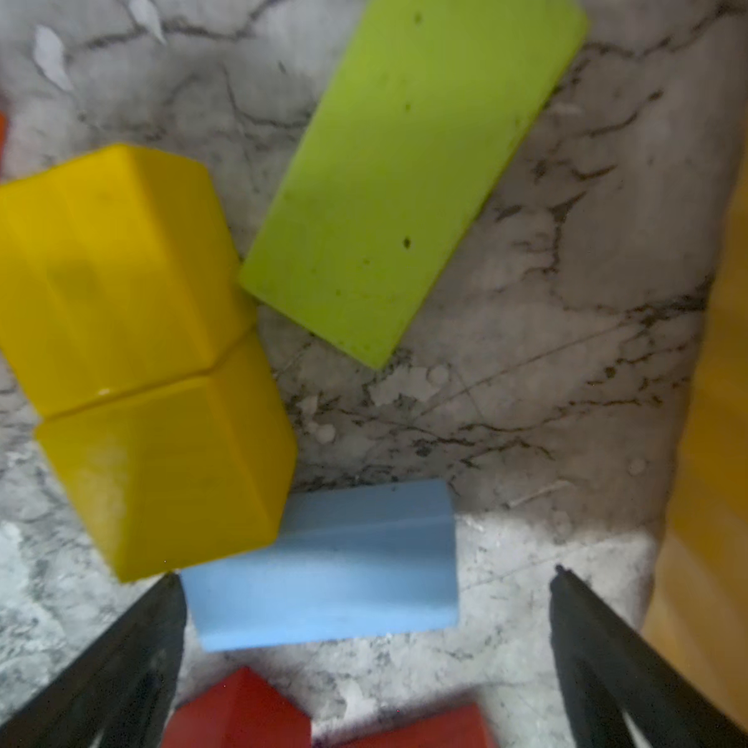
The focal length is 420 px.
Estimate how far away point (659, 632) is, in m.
0.10
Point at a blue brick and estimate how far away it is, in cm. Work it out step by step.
Position in the image: (325, 569)
Endpoints: (181, 580), (456, 552)
Apparent span = sqrt((456 - 181)^2 + (580 - 552)^2) = 276 px
Physical span ≈ 6.1 cm
Distance = focal length * physical span / apparent span = 420 * 6.1 / 276 = 9.3 cm
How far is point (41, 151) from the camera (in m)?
0.08
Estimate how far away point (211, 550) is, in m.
0.07
